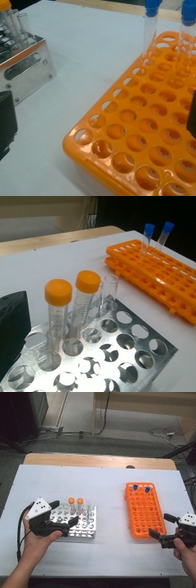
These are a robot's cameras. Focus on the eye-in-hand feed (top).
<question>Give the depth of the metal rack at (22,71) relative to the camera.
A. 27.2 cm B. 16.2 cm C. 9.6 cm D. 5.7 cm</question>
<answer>A.</answer>
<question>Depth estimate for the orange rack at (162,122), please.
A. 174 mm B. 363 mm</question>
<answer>A.</answer>
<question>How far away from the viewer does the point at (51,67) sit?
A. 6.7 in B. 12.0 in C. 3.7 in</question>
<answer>B.</answer>
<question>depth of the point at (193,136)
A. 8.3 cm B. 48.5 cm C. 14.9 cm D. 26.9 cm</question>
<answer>A.</answer>
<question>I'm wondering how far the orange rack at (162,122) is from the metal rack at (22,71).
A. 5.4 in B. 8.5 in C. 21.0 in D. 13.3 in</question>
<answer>B.</answer>
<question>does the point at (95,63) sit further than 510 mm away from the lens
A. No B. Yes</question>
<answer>A.</answer>
